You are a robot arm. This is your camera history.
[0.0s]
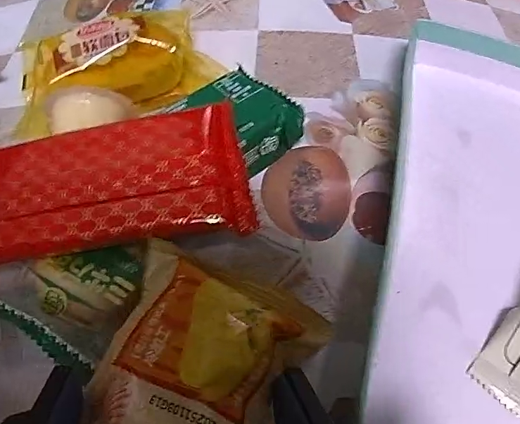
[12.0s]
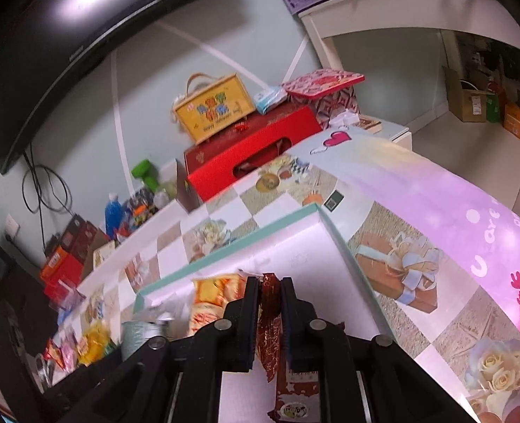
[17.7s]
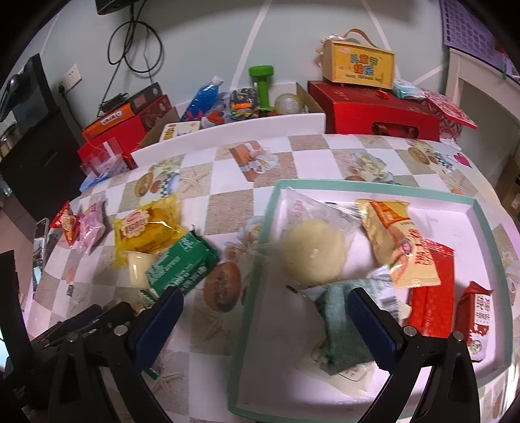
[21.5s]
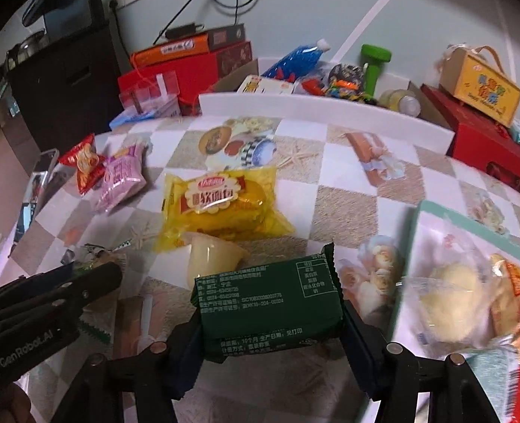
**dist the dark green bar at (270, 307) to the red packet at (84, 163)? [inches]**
12.5

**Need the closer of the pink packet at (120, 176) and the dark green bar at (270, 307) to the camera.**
dark green bar

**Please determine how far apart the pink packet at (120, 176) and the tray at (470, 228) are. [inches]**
14.2

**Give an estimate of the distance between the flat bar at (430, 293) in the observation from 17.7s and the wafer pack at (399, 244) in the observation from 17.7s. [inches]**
2.4

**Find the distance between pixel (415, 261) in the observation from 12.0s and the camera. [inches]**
5.7

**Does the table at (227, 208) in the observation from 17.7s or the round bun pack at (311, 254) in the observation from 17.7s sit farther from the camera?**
table

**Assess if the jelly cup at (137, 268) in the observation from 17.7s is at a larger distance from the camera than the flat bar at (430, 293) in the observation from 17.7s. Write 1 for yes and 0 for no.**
1

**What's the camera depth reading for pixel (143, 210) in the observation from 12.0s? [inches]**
23.0

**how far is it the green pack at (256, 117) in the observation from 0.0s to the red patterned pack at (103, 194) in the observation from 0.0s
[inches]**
2.9

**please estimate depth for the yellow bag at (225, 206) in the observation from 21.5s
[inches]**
6.5

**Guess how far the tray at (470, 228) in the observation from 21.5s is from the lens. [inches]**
5.8

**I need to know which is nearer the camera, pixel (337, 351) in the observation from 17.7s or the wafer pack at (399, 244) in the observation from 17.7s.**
pixel (337, 351) in the observation from 17.7s

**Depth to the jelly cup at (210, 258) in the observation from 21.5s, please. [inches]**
5.8

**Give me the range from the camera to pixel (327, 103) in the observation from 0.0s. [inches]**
8.8

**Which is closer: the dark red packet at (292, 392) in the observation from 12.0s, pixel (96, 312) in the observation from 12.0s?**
dark red packet at (292, 392) in the observation from 12.0s

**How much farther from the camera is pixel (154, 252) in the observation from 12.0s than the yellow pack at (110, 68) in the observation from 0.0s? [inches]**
6.7

